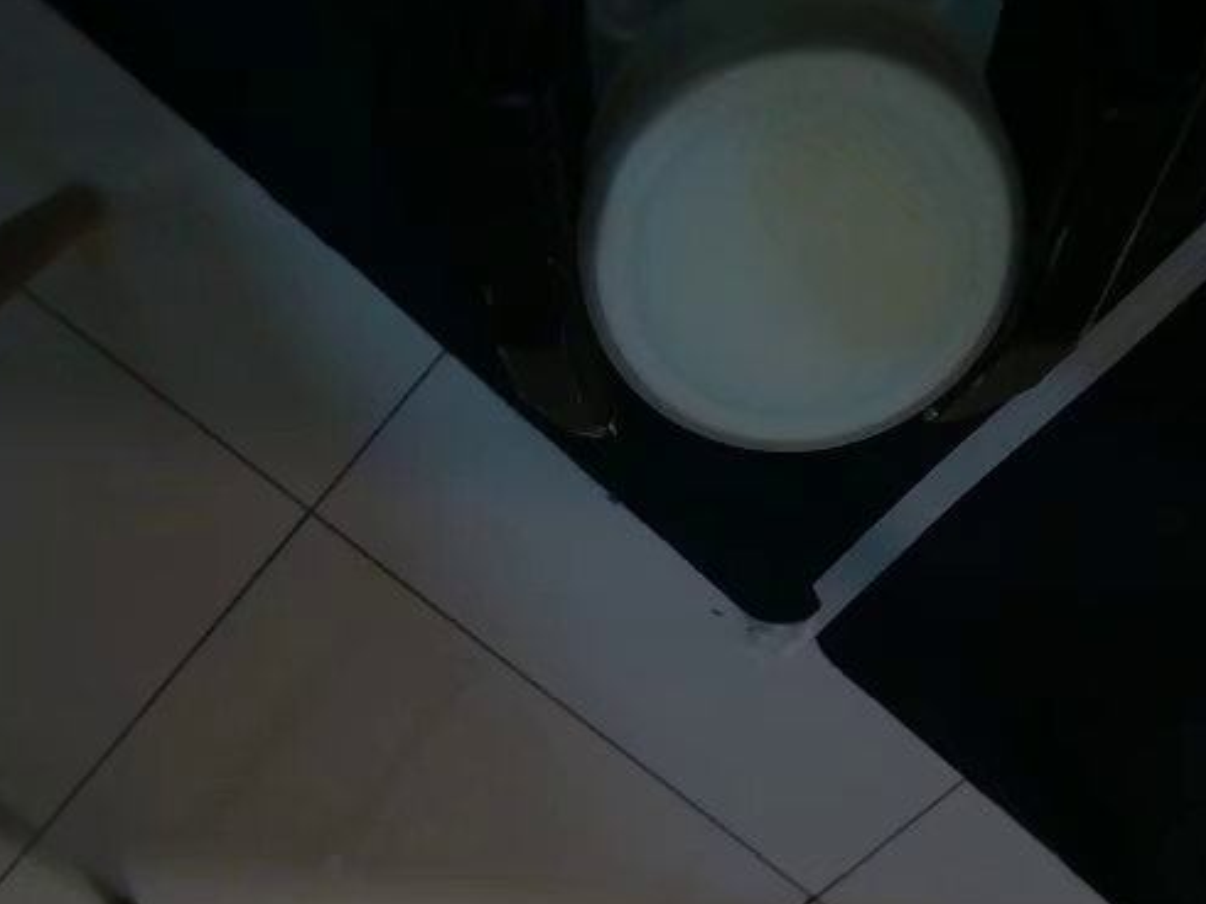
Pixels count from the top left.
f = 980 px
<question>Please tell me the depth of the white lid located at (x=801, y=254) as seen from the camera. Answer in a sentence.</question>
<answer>The distance between the camera and the white lid located at (x=801, y=254) comes out to 73 mm.</answer>
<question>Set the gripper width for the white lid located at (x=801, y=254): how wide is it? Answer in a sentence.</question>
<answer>A grasp on the white lid located at (x=801, y=254) requires a jaw opening of about 31 mm.</answer>
